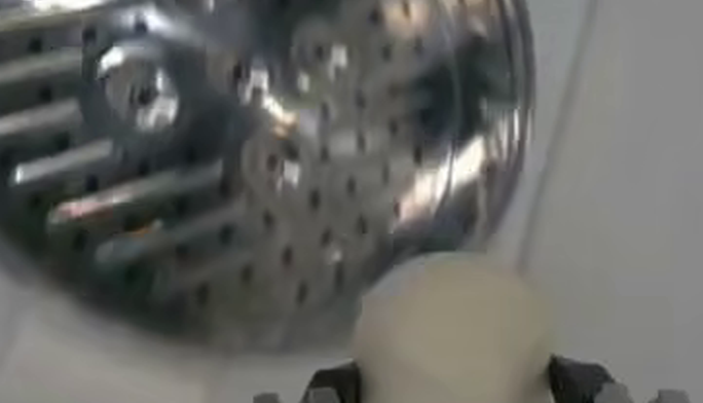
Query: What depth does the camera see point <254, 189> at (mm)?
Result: ~358 mm.
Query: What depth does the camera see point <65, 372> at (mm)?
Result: ~259 mm.
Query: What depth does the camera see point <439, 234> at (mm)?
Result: ~360 mm.
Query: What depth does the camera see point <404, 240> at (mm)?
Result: ~381 mm.
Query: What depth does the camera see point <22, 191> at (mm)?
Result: ~313 mm.
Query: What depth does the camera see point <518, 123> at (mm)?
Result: ~348 mm.
